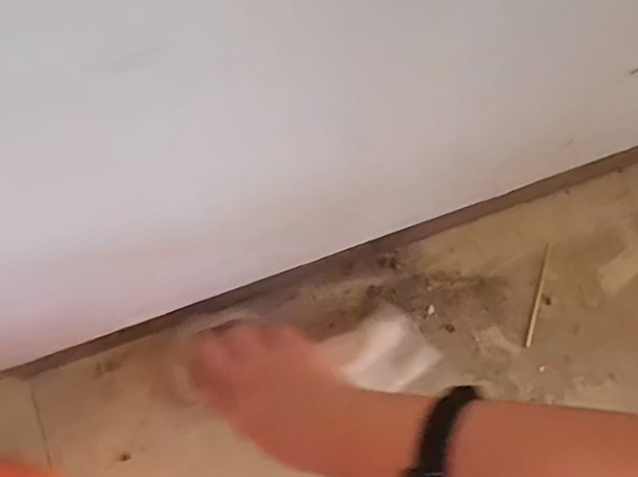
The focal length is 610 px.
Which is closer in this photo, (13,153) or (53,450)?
(13,153)

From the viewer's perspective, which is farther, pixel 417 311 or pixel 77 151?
pixel 417 311

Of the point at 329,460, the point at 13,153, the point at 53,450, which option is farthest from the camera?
the point at 53,450

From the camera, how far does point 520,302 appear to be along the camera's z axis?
0.540m

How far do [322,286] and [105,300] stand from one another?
7.10 inches

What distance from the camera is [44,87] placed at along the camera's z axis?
0.456 m

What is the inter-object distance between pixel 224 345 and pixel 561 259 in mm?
313

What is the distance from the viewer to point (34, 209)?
442 millimetres

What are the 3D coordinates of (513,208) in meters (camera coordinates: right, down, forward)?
(0.181, -0.028, 0.568)

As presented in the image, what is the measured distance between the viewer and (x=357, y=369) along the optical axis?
1.542ft

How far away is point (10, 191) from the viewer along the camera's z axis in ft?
1.414

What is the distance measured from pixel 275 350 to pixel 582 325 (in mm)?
276

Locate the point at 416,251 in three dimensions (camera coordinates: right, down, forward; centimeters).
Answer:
(8.9, 1.2, 55.5)

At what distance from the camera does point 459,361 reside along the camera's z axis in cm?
52.2

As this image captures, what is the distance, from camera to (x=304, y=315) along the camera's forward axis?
529mm

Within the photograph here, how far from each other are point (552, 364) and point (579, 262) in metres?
0.097

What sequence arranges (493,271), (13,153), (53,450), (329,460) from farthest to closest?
(493,271) > (53,450) > (13,153) > (329,460)

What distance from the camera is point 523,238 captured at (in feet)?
1.826

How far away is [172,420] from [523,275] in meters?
0.328

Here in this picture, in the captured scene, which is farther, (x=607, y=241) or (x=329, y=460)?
(x=607, y=241)

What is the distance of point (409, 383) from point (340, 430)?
143 mm

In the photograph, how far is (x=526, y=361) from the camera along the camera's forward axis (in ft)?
1.713

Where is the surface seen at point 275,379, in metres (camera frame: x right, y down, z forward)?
(-0.029, 0.094, 0.409)
